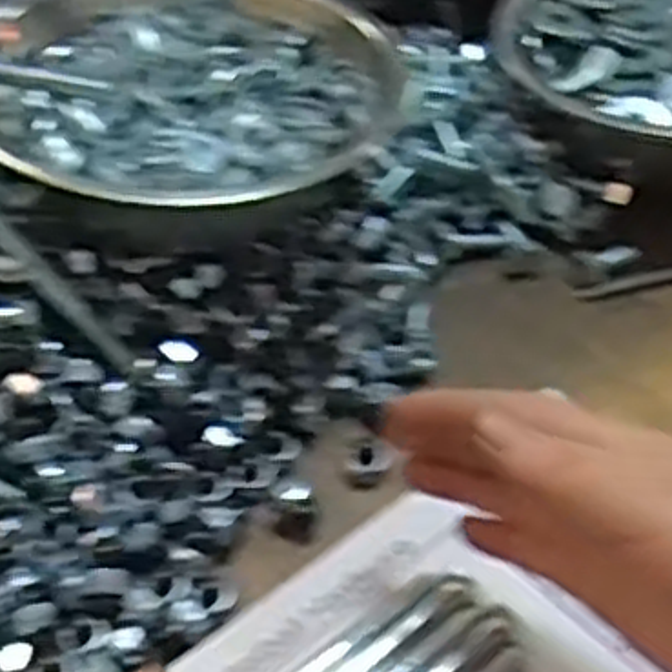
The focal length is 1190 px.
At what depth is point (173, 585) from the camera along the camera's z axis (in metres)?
0.441

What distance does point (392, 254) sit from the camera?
53.5cm

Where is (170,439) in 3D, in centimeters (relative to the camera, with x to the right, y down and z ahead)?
(-6.6, 4.1, 46.9)

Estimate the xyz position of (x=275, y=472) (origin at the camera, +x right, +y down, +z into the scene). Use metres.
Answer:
(-0.025, 0.055, 0.479)

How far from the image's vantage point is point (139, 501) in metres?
0.445

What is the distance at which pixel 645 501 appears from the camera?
1.047ft

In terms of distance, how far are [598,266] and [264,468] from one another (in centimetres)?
19.0

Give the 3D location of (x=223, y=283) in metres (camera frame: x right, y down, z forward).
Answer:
(-0.047, -0.022, 0.488)

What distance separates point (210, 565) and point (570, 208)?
25.6cm

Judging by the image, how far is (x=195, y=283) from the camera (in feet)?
1.594

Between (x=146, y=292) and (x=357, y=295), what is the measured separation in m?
0.092

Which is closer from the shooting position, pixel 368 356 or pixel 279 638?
pixel 279 638

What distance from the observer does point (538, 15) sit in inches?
23.80

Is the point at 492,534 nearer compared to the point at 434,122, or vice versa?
the point at 492,534

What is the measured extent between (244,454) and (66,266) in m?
0.104

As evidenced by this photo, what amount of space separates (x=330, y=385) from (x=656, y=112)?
212 mm

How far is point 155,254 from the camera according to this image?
1.625 feet

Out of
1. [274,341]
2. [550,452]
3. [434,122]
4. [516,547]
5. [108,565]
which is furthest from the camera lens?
[434,122]

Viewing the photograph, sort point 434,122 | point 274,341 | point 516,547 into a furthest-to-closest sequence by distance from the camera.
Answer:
1. point 434,122
2. point 274,341
3. point 516,547

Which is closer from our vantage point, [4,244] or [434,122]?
[4,244]

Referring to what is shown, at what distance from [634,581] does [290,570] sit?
0.556 feet

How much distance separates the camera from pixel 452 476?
0.397 m

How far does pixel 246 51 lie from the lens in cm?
53.6
